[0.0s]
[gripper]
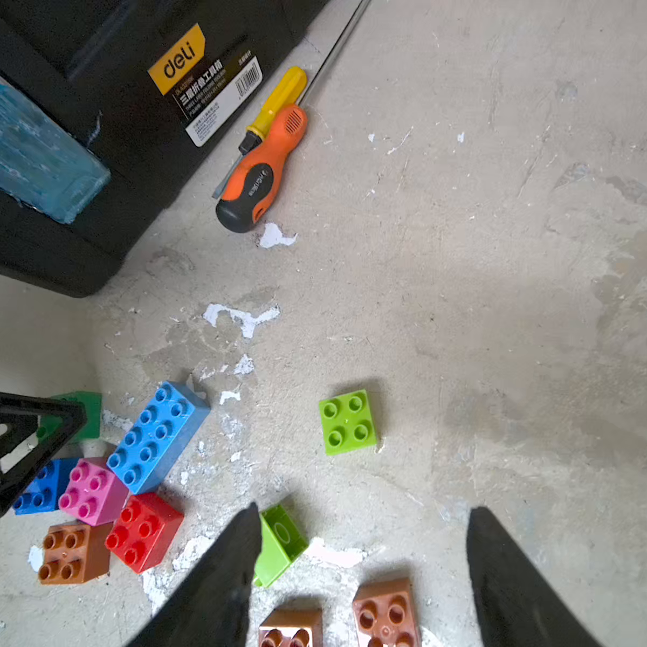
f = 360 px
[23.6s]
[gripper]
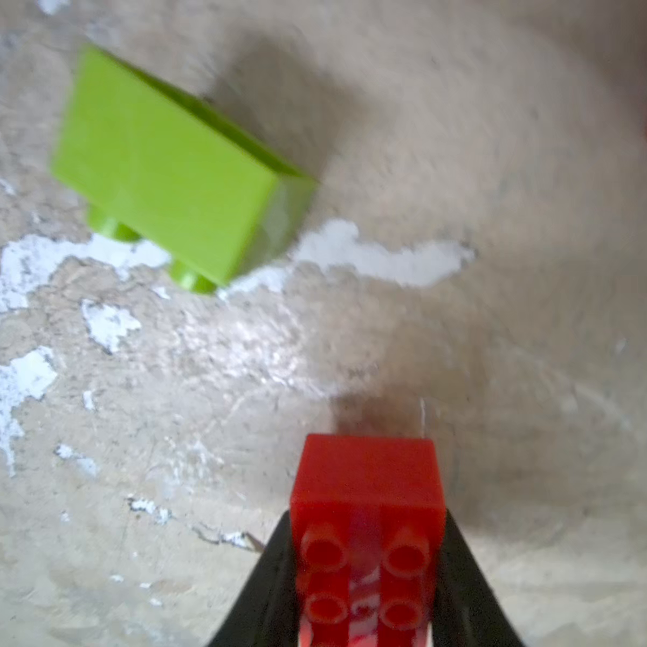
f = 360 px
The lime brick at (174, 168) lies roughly 8.7 centimeters from the fingertips.
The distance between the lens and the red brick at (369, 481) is 7.8 centimeters.
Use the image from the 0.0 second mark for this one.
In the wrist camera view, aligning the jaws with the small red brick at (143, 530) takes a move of 13.6 centimeters left and 12.2 centimeters down.
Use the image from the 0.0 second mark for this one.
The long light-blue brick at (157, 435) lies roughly 19.8 centimeters from the fingertips.
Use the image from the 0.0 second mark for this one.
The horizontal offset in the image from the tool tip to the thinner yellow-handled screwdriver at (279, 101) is 7.1 centimeters left.
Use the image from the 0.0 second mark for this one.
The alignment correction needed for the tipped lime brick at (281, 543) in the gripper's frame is 4.5 centimeters left and 10.8 centimeters down.
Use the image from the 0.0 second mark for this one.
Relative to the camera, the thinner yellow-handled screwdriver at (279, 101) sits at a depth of 30.8 centimeters.
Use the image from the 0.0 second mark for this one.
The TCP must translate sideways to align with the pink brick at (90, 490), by 17.9 centimeters left.
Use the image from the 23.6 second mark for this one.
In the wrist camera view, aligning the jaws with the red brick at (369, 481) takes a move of 0.1 centimeters right and 2.5 centimeters up.
